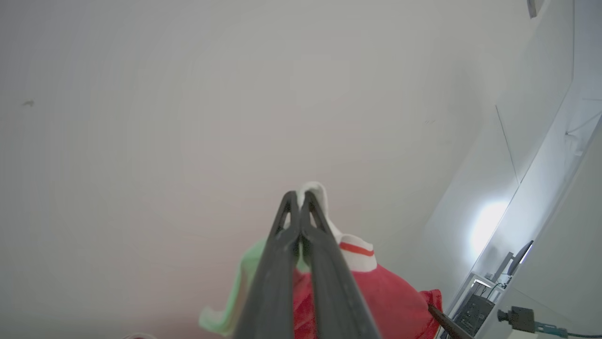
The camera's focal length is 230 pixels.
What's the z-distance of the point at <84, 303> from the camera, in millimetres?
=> The z-distance from the camera to the point at <84, 303> is 251 millimetres.
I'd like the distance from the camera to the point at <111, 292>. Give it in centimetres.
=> The camera sees the point at <111, 292> at a depth of 25.0 centimetres.
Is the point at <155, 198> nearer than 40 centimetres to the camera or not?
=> Yes
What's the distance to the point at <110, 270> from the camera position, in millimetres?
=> Relative to the camera, the point at <110, 270> sits at a depth of 252 millimetres.
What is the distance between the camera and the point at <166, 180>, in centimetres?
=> From the lens, the point at <166, 180> is about 25.8 centimetres away.
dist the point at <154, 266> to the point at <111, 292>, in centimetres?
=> In the real scene, the point at <154, 266> and the point at <111, 292> are separated by 5.0 centimetres, point to point.
